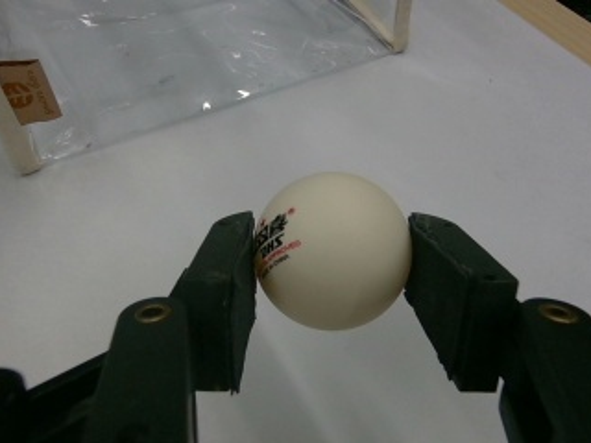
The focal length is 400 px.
Width of the white ping-pong ball greater than 2 in? Return a boolean.
False
